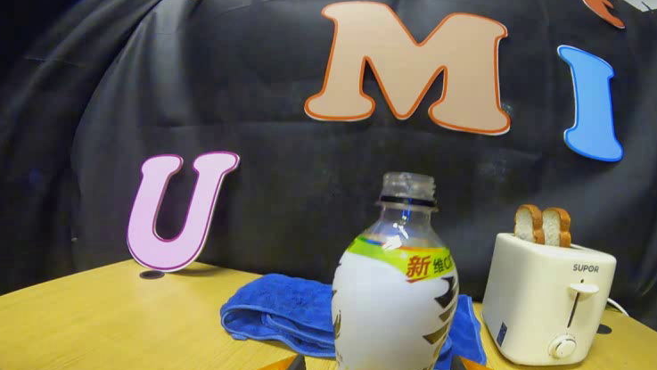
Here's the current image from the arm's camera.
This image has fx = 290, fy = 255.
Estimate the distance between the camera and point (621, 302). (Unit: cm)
30.1 centimeters
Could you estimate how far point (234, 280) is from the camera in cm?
51.3 centimeters
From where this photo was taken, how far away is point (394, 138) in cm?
48.0 centimeters
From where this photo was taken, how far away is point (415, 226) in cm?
11.4 centimeters
